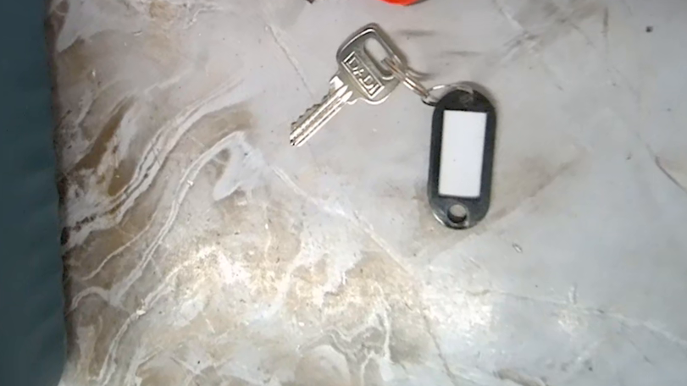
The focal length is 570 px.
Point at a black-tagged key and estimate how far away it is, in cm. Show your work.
Position in the image: (467, 118)
Opposite edges: (456, 229), (467, 85)
Apparent size = √((467 - 456)² + (229 - 85)²) = 144 px
Actual size ≈ 5.0 cm
Depth = focal length × actual size / apparent size = 570 × 5.0 / 144 = 19.8 cm
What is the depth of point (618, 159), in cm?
19.2
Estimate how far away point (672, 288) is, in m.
0.19
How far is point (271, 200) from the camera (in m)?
0.23
